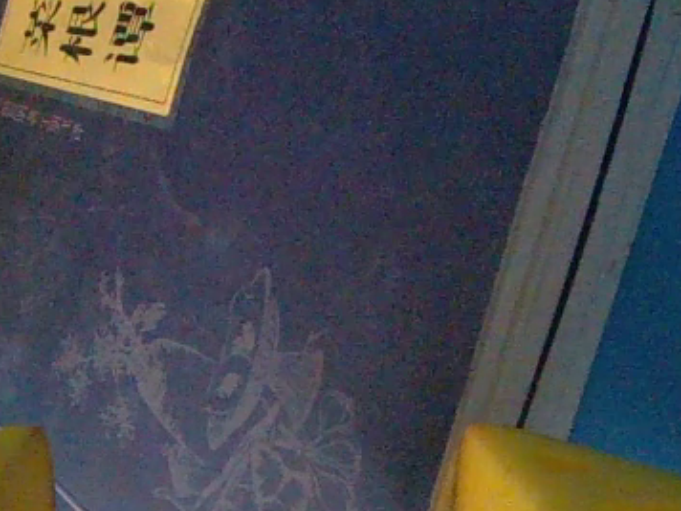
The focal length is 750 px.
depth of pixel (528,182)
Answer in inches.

3.7 in

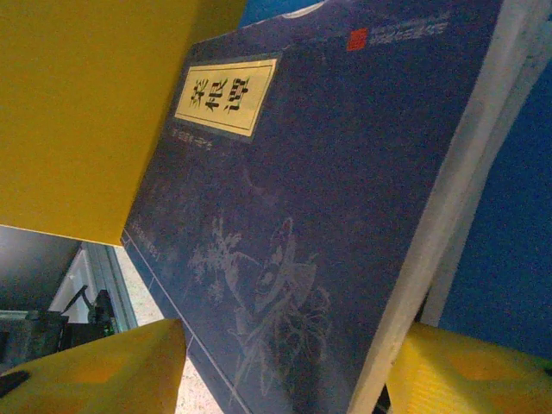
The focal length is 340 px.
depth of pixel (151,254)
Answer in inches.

6.9 in

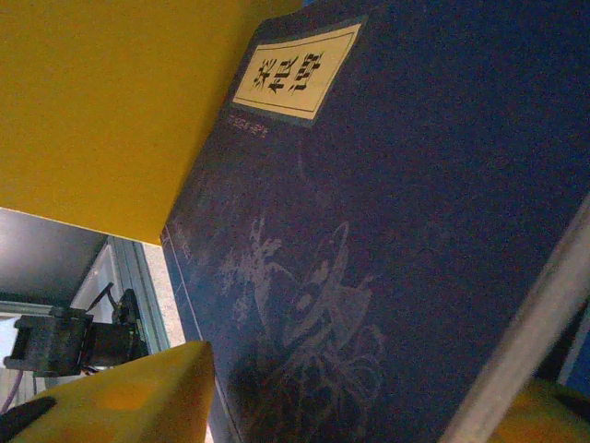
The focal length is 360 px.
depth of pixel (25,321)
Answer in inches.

18.3 in

